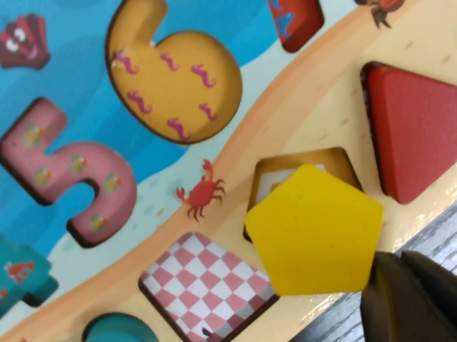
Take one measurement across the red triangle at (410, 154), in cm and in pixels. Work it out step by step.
Physical size ≈ 3.2 cm
Endpoints: (410, 72), (410, 201)
Size in the image = 201 − 72 = 129 px
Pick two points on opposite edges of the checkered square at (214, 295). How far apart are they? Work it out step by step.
Physical size ≈ 3.1 cm
Endpoints: (169, 249), (241, 323)
Size in the image = √((241 − 169)² + (323 − 249)²) = 103 px
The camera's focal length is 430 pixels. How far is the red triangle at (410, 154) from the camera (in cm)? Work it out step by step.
Distance from the camera = focal length × physical size ÷ size in the image = 430 × 3.2 ÷ 129 = 10.7 cm
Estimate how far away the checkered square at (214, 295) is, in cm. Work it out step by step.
Distance from the camera = focal length × physical size ÷ size in the image = 430 × 3.1 ÷ 103 = 12.9 cm
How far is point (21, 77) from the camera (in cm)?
10.7
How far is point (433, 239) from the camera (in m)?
0.125
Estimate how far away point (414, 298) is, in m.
0.088
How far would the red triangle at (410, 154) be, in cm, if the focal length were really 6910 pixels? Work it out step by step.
Distance from the camera = focal length × physical size ÷ size in the image = 6910 × 3.2 ÷ 129 = 171.4 cm
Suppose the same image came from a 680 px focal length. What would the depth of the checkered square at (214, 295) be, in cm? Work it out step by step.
Distance from the camera = focal length × physical size ÷ size in the image = 680 × 3.1 ÷ 103 = 20.5 cm
